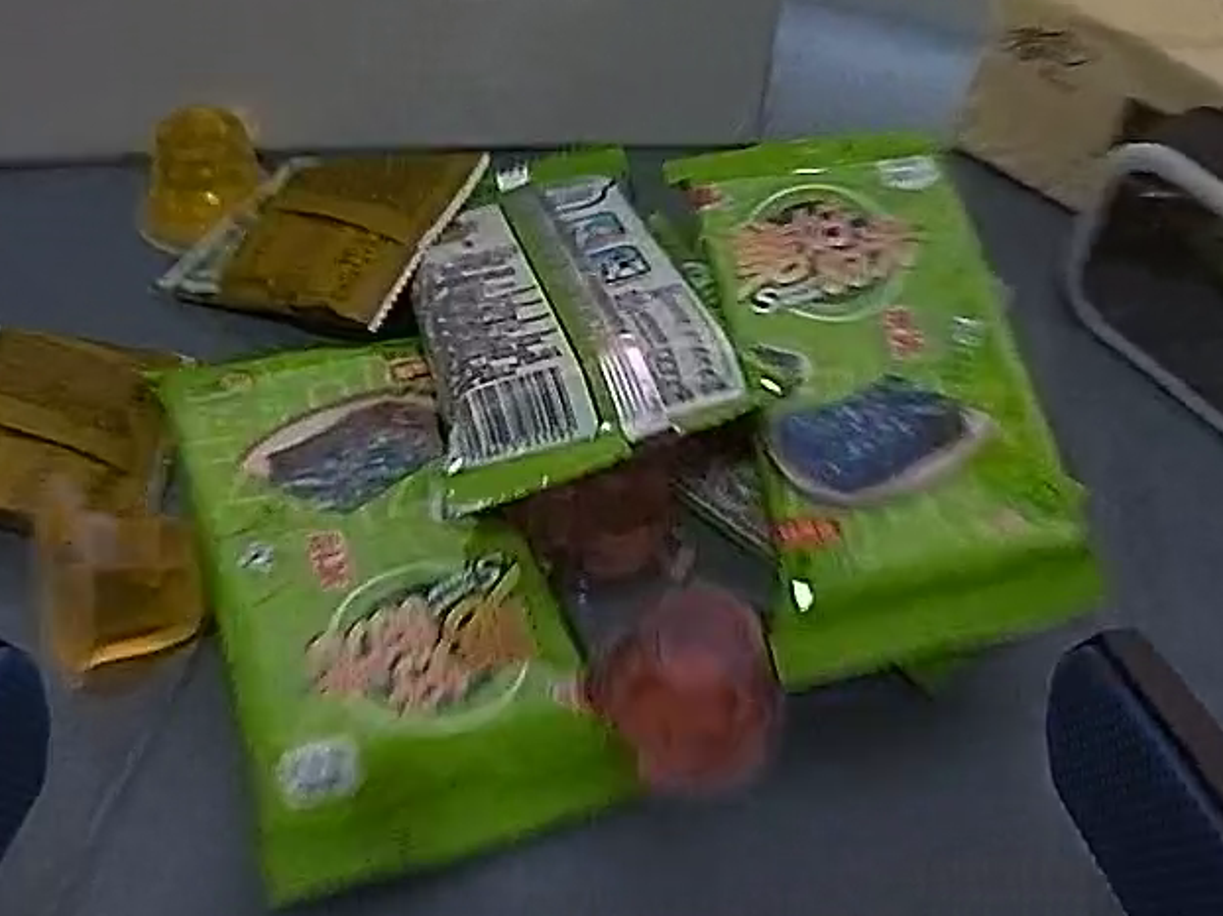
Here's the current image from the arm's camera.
Would a hand coming straight in from the left edge of the frame pass the red cup's horizontal position before reaching the green packet seen at (392, 574)'s?
Options: yes | no
=> no
If we want the red cup and the green packet seen at (392, 574) less likely to touch, which way should the red cup be nudged sideways in the picture, right or left?
Options: right | left
=> right
